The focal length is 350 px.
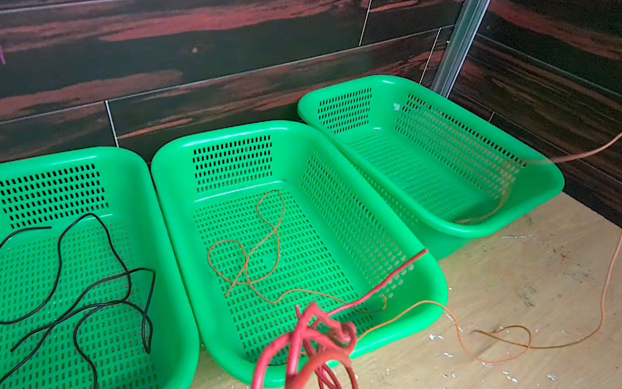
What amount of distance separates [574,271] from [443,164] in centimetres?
25.2

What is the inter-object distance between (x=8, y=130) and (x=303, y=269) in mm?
424

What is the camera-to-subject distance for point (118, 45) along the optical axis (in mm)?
441

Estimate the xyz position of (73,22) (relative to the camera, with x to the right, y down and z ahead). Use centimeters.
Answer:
(-27.8, -18.8, 39.7)

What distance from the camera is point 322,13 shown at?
61.0 centimetres

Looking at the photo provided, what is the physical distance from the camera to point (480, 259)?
1.879 ft

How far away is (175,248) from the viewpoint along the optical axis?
36.7cm

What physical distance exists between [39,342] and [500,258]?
636 millimetres

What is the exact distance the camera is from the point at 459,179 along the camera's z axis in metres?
0.701

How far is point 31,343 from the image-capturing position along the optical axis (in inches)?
13.51

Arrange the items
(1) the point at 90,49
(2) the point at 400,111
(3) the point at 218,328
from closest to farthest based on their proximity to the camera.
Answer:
(3) the point at 218,328 → (1) the point at 90,49 → (2) the point at 400,111

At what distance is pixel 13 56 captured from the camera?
14.78 inches

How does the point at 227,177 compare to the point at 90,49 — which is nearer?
the point at 90,49

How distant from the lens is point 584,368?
0.466 meters

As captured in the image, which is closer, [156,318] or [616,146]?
[156,318]

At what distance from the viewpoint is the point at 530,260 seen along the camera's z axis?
23.23 inches

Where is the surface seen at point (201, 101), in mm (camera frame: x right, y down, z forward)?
(-175, -137, 560)

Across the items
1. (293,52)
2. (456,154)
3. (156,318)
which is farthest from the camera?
(456,154)

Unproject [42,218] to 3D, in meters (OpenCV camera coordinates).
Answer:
(-0.391, 0.031, 0.456)

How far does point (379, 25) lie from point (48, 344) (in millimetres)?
705

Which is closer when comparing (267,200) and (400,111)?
(267,200)

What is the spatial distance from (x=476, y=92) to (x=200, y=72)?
2.048 ft

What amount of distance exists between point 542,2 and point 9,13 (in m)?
0.831
